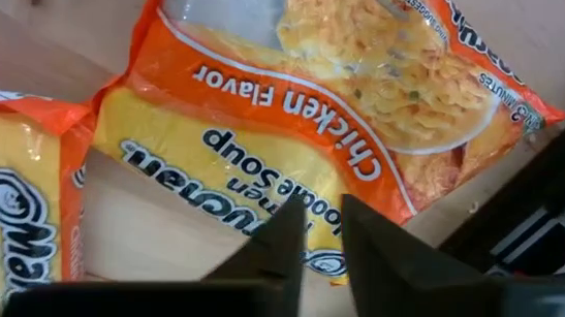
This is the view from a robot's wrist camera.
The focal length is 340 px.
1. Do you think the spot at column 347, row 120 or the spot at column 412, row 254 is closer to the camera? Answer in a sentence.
The spot at column 412, row 254 is closer to the camera.
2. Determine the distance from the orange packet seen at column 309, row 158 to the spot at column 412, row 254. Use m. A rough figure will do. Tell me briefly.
Around 0.06 m.
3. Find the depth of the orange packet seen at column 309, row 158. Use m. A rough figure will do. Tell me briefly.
Somewhere near 0.12 m.
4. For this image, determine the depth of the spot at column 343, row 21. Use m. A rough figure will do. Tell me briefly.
Roughly 0.10 m.
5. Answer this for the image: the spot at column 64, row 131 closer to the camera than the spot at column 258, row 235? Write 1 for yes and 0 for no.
0
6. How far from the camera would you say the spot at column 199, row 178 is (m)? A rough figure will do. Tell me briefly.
0.12 m from the camera.
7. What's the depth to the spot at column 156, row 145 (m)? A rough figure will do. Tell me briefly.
Looks like 0.11 m.
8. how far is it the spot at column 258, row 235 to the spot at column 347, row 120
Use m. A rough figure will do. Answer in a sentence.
It's about 0.05 m.
